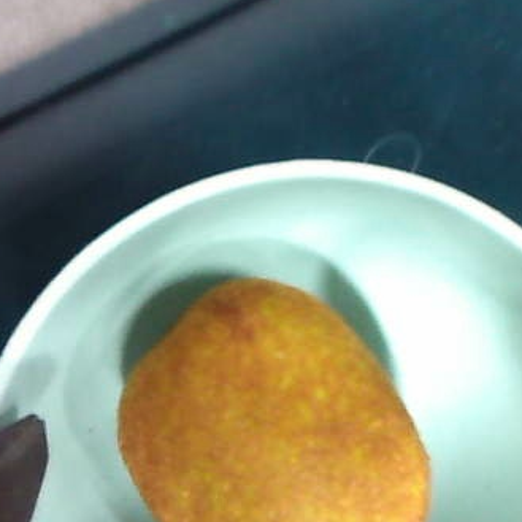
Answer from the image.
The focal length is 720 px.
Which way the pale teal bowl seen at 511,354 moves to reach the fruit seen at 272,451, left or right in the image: left.
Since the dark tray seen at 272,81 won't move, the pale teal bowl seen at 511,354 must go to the left in the image to meet it.
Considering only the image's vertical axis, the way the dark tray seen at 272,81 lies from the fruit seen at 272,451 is up.
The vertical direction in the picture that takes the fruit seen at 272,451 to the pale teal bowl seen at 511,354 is up.
